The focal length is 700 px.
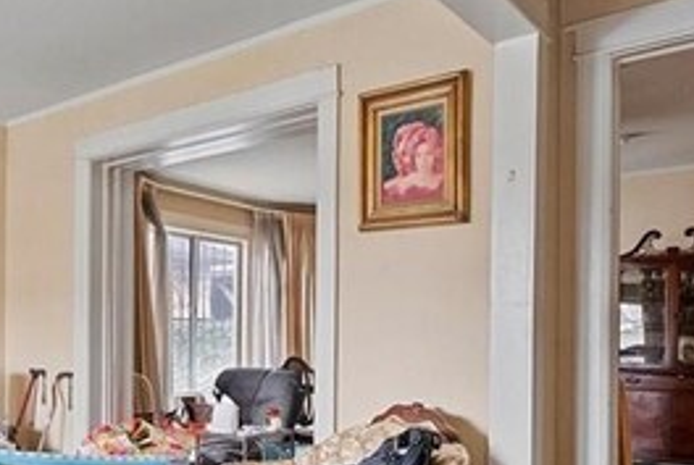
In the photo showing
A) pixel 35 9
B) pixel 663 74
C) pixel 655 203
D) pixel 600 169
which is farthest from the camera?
pixel 655 203

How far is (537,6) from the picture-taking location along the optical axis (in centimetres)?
252

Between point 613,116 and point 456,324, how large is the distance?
950mm

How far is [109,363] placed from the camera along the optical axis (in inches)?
167

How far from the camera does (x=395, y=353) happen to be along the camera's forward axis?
2.86 m

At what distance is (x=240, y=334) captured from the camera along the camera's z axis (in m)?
6.98

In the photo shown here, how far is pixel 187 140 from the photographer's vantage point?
3.90 m

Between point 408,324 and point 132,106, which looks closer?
point 408,324

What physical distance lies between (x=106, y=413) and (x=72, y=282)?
835 mm

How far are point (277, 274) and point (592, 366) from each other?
494 cm

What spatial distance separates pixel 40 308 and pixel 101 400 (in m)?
0.77

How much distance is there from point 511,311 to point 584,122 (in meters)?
0.77

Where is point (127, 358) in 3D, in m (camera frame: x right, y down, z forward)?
(-1.39, 0.81, 4.34)

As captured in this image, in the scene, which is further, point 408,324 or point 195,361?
point 195,361

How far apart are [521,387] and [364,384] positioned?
77 centimetres

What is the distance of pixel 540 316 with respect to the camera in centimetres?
246

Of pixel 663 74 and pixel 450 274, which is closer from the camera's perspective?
pixel 450 274

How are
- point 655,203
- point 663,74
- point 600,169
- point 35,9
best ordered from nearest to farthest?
point 600,169 → point 35,9 → point 663,74 → point 655,203

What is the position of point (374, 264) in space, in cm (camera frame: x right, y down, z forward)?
(11, 15, 297)

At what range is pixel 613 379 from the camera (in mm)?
2547

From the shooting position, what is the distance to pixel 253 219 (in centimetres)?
705

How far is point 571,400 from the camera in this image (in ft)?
8.41

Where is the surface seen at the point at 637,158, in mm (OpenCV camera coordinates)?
(2354, -555, 5894)
